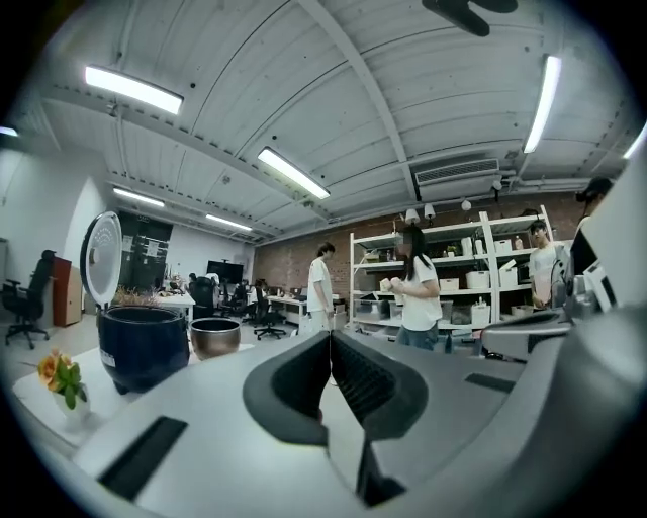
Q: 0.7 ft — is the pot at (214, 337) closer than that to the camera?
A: no
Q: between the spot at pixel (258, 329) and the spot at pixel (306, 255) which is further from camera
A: the spot at pixel (306, 255)
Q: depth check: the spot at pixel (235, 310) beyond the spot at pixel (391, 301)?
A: yes
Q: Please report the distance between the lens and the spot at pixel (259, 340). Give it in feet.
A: 8 ft
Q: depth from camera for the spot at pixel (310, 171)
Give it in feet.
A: 7 ft
